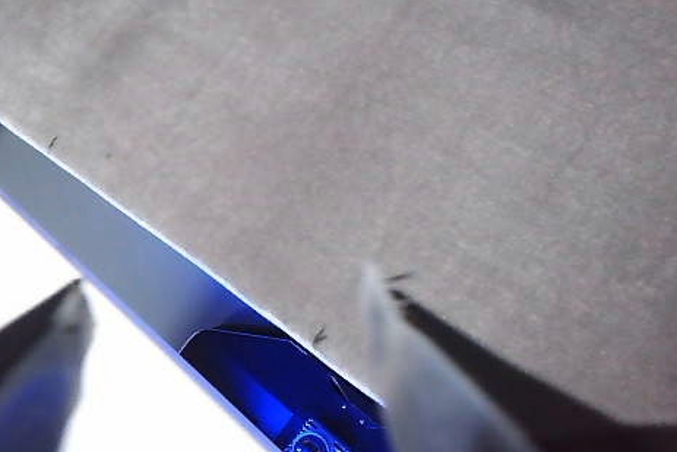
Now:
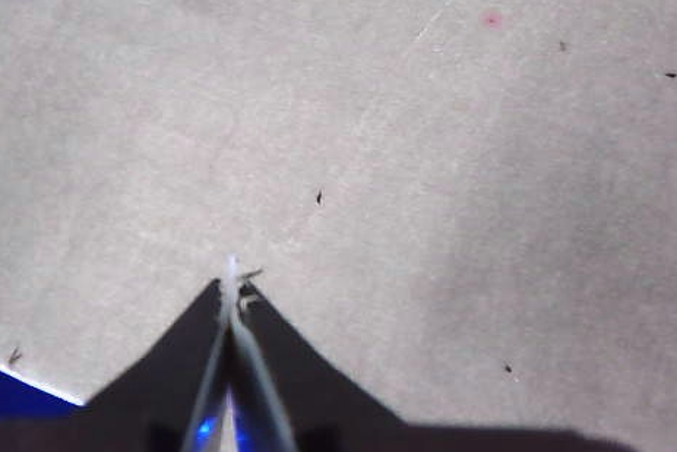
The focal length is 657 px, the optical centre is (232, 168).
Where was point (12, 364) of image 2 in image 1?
[316, 344]
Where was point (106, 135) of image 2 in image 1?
[433, 136]
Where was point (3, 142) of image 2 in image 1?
[330, 132]
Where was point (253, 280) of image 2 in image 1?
[586, 317]
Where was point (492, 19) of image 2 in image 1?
out of view
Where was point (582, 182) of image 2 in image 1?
out of view
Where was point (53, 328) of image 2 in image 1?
[358, 318]
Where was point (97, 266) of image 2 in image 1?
[408, 268]
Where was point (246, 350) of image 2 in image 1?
on the gripper
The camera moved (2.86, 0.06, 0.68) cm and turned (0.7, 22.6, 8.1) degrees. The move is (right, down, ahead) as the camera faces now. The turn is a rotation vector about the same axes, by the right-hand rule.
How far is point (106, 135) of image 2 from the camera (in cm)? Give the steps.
In image 1: (433, 136)
Lens distortion: small
Corrected for the turn = (433, 136) rotated by (-0.7, -22.6, -8.1) degrees = (163, 136)
Shift in x = 163 - 106 = 57 px
Pixels from centre = 163 - 232 = -69 px
Depth = (focal length * move right - pixels from centre * move ahead) / shift = (657 * 2.86 - (-69) * 0.68) / 57 = (1879.02 - (-46.92)) / 57 = 1925.94 / 57 = 33.8 cm
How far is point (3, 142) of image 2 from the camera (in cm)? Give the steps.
In image 1: (330, 132)
Lens distortion: small
Corrected for the turn = (330, 132) rotated by (-0.7, -22.6, -8.1) degrees = (62, 145)
Shift in x = 62 - 3 = 59 px
Pixels from centre = 62 - 232 = -170 px
Depth = (focal length * move right - pixels from centre * move ahead) / shift = (657 * 2.86 - (-170) * 0.68) / 59 = (1879.02 - (-115.6)) / 59 = 1994.62 / 59 = 33.8 cm
